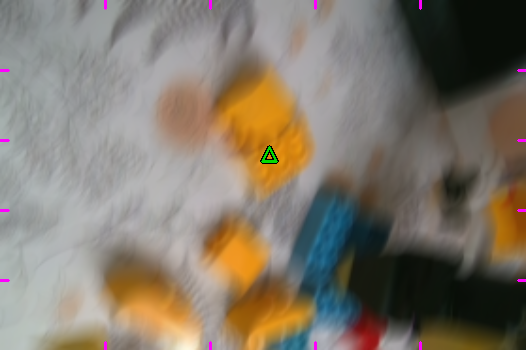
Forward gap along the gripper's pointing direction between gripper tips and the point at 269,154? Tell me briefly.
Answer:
Approx. 165 mm.
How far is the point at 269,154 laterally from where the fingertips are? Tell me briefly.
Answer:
8 mm to the right or so.
